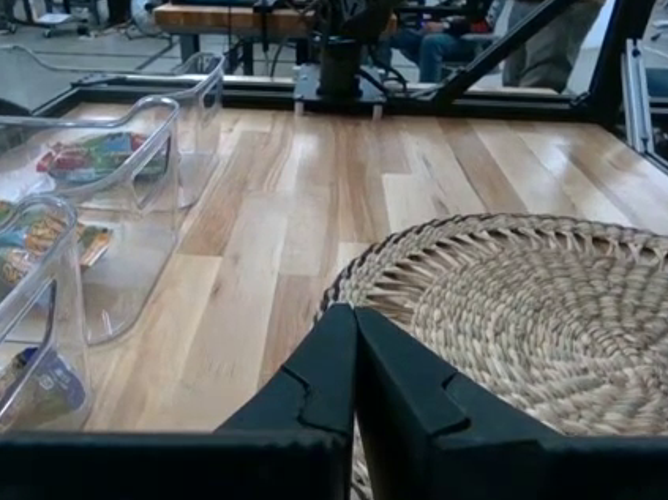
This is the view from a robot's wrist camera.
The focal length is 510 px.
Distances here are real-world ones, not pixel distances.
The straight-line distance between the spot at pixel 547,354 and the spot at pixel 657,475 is 29cm.
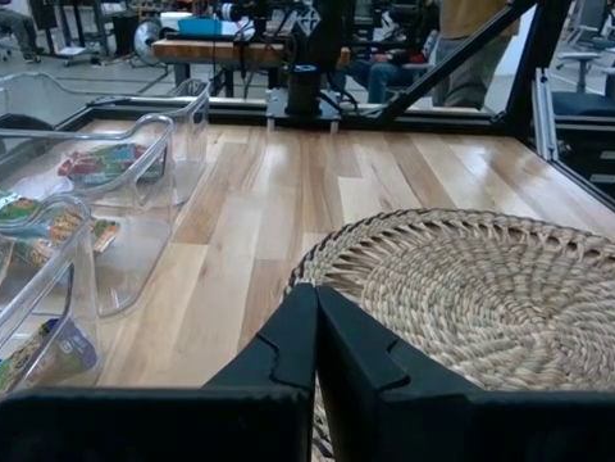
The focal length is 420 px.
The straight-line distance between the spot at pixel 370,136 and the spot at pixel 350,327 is 65cm.
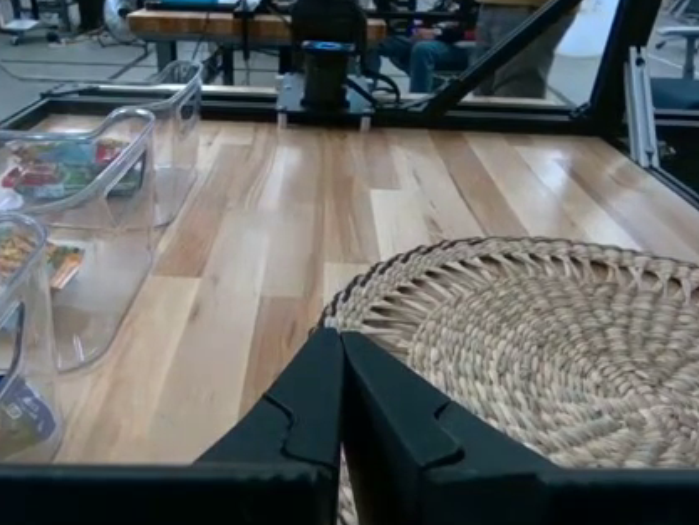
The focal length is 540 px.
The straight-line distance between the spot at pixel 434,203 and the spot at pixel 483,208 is 4cm.
